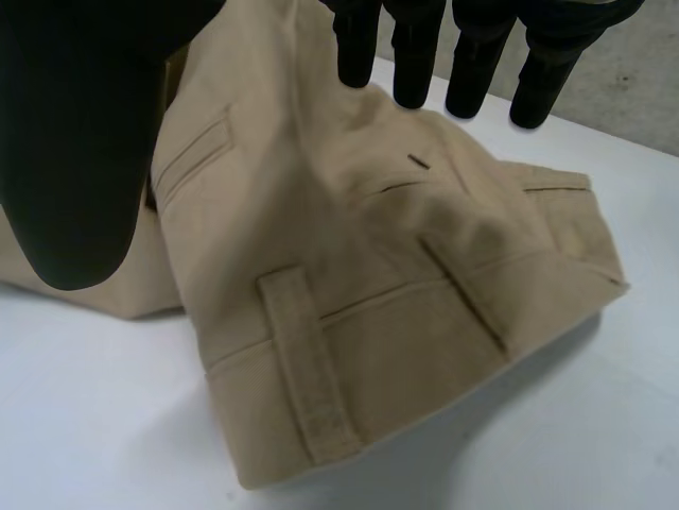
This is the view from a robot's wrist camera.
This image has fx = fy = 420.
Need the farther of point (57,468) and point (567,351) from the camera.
point (567,351)
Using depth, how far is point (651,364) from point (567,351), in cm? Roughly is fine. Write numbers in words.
five centimetres
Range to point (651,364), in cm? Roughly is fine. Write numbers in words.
twenty-four centimetres
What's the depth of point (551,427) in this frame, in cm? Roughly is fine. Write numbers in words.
nineteen centimetres
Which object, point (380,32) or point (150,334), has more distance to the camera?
point (380,32)
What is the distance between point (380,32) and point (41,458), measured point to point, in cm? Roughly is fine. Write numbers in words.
eighty-two centimetres
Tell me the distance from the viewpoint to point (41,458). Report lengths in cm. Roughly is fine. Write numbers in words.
seventeen centimetres
